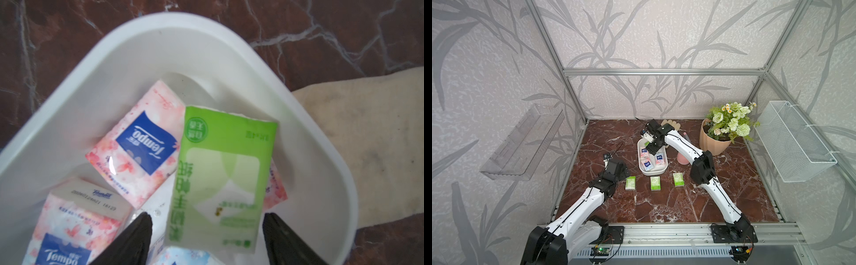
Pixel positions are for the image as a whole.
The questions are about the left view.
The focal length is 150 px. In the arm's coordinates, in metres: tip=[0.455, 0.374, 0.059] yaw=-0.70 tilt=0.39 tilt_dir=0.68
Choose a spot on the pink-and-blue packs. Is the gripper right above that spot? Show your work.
Pink-and-blue packs: pixel (140, 147)
Spot straight below the gripper: (207, 218)
Offset right in the picture ≈ -0.045 m
Offset up in the picture ≈ 0.041 m
Picture right, in the arm's axes = (cos(yaw), sin(yaw)) = (cos(-0.70), sin(-0.70)) = (0.765, -0.644)
Picture up, in the arm's axes = (-sin(yaw), cos(yaw)) = (0.644, 0.765)
Move = offset right × picture right + offset up × picture up = -0.045 × (0.765, -0.644) + 0.041 × (0.644, 0.765) = (-0.008, 0.060) m
Target = tip + move = (0.455, 0.374) + (-0.008, 0.060) = (0.447, 0.434) m
Length of the move = √((-0.008)² + 0.060²) = 0.061 m
Lined up (within 0.02 m)? 0.061 ≥ 0.02, so no
